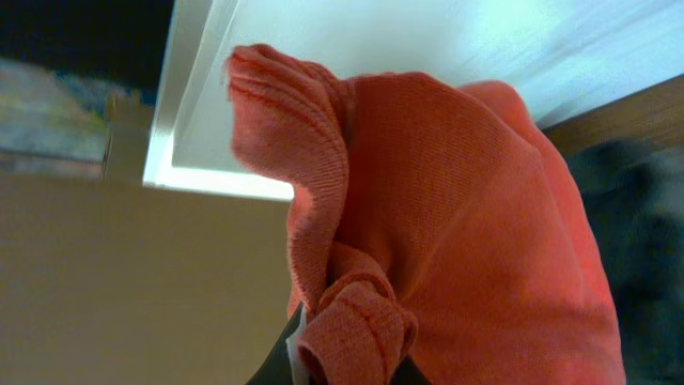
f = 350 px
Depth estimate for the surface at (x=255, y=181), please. 53.3 cm.
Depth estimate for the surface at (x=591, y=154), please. 25.5 cm.
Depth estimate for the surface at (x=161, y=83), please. 34.1 cm.
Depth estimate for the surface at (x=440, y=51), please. 26.9 cm.
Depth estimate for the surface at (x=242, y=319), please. 46.9 cm.
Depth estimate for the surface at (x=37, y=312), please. 36.4 cm.
